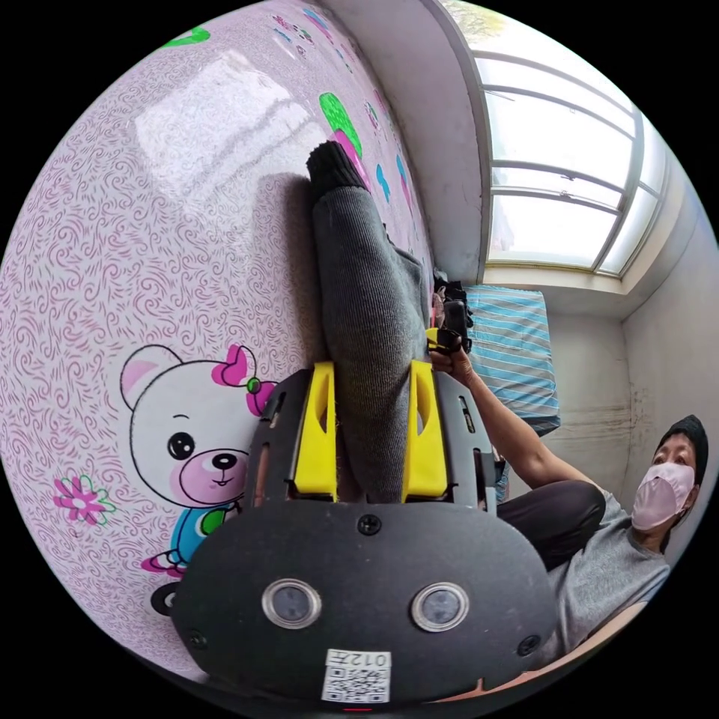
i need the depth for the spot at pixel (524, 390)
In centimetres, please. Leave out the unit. 145.9
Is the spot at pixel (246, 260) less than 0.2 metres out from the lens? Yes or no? Yes
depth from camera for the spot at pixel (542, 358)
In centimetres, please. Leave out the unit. 147.3
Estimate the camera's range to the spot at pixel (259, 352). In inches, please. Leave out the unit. 5.1
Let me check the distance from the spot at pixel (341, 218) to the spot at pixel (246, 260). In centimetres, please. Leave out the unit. 8.0
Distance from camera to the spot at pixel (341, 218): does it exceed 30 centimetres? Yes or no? No
